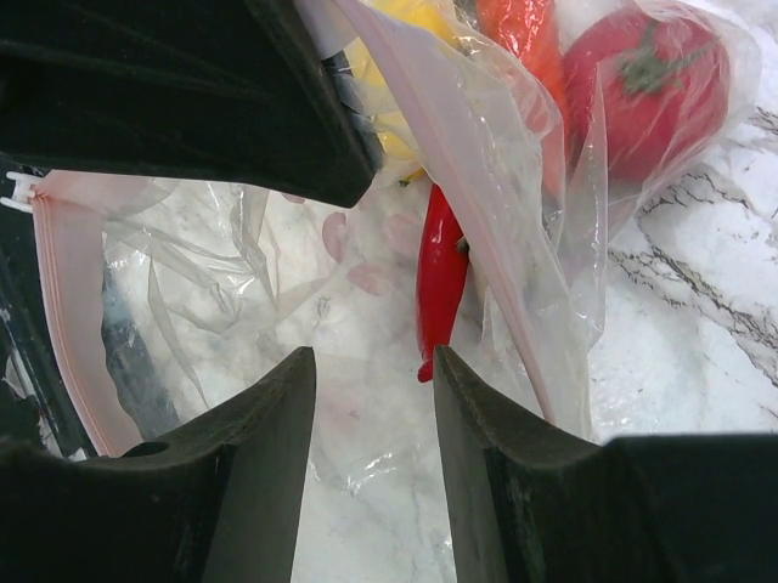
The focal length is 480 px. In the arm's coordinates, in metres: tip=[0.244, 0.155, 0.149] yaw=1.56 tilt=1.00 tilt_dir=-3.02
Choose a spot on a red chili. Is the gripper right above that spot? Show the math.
Red chili: at (441, 276)
Spot straight below the gripper: (428, 354)
Offset right in the picture ≈ 0.014 m
Offset up in the picture ≈ 0.039 m
Picture right, in the arm's axes = (cos(yaw), sin(yaw)) = (cos(1.56), sin(1.56)) = (0.011, 1.000)
Picture up, in the arm's axes = (-sin(yaw), cos(yaw)) = (-1.000, 0.011)
Move = offset right × picture right + offset up × picture up = 0.014 × (0.011, 1.000) + 0.039 × (-1.000, 0.011) = (-0.039, 0.014) m
Target = tip + move = (0.244, 0.155) + (-0.039, 0.014) = (0.205, 0.169) m
Length of the move = √((-0.039)² + 0.014²) = 0.041 m
Lined up (within 0.02 m)? 0.041 ≥ 0.02, so no
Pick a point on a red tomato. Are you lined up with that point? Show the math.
Red tomato: at (663, 69)
Spot straight below the gripper: (428, 354)
Offset right in the picture ≈ 0.116 m
Offset up in the picture ≈ 0.122 m
Picture right, in the arm's axes = (cos(yaw), sin(yaw)) = (cos(1.56), sin(1.56)) = (0.011, 1.000)
Picture up, in the arm's axes = (-sin(yaw), cos(yaw)) = (-1.000, 0.011)
Move = offset right × picture right + offset up × picture up = 0.116 × (0.011, 1.000) + 0.122 × (-1.000, 0.011) = (-0.121, 0.117) m
Target = tip + move = (0.244, 0.155) + (-0.121, 0.117) = (0.123, 0.272) m
Length of the move = √((-0.121)² + 0.117²) = 0.168 m
Lined up (within 0.02 m)? 0.168 ≥ 0.02, so no
